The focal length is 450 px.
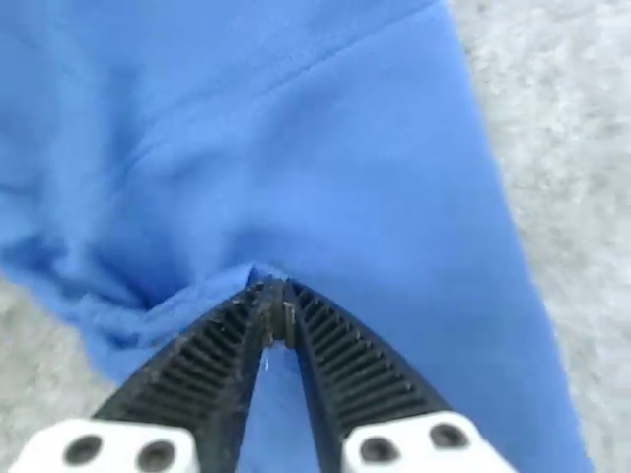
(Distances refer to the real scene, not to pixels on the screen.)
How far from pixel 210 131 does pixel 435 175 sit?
0.066 metres

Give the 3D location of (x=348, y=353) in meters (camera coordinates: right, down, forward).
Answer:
(0.008, 0.027, 0.100)

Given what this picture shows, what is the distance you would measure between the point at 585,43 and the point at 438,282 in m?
0.079

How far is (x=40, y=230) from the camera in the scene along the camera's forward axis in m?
0.135

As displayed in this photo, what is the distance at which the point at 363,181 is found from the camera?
13.2 cm

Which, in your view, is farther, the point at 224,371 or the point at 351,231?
the point at 351,231

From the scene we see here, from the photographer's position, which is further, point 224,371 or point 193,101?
point 193,101

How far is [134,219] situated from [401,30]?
93mm

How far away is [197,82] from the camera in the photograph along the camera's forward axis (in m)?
0.125

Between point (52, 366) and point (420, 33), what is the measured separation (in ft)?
0.505

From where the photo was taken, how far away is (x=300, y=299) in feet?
0.403

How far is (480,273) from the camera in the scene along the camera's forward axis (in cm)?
13.6

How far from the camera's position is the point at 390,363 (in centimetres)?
9.6

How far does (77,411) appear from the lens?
15.6cm

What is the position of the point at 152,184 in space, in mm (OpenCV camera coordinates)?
(-47, -14, 133)

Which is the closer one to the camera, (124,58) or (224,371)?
(224,371)

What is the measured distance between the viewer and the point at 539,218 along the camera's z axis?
14.3 cm

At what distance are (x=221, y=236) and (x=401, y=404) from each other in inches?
2.91

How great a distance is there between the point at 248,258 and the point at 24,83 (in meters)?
0.079

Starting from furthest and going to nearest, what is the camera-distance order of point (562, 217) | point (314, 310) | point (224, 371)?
1. point (562, 217)
2. point (314, 310)
3. point (224, 371)

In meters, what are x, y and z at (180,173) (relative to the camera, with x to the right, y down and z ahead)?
(-0.038, -0.017, 0.131)

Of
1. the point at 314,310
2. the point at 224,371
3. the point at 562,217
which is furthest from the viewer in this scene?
the point at 562,217

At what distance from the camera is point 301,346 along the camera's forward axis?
111 millimetres
